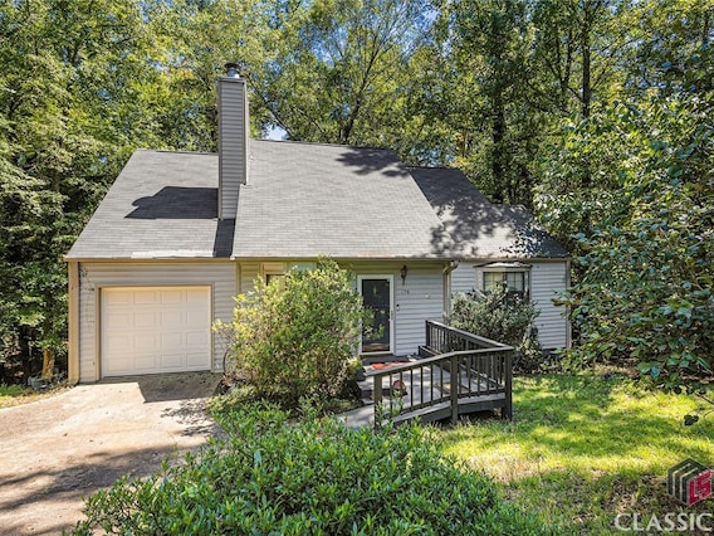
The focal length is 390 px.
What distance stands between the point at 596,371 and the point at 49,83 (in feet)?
52.8

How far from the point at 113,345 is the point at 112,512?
8.16m

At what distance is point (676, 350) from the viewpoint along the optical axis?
2.74 m

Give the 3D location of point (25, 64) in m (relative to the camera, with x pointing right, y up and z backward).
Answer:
(-9.21, 5.65, -11.04)

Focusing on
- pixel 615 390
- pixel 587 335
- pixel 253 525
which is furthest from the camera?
pixel 615 390

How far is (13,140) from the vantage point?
1097cm

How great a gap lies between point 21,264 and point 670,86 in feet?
48.5

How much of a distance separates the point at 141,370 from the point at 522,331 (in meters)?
8.63

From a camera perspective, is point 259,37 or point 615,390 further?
point 259,37

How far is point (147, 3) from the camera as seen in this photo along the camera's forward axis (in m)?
15.3

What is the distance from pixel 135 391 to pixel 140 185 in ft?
18.7

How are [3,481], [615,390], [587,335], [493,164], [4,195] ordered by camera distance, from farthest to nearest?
[493,164]
[4,195]
[615,390]
[3,481]
[587,335]

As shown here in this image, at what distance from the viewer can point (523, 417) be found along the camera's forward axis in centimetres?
593

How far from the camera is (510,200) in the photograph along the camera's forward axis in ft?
54.2

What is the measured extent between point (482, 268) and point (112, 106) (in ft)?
43.1

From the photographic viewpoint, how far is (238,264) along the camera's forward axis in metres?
8.92

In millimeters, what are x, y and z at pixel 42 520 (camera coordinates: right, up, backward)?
(-2959, -2374, -3727)

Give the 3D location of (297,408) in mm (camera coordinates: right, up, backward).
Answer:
(-906, -2150, -5948)

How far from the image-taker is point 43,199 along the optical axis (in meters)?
11.4

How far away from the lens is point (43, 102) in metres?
11.0

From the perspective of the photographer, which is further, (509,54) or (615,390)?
(509,54)

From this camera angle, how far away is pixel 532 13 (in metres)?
13.2

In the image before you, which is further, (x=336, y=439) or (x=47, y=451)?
(x=47, y=451)
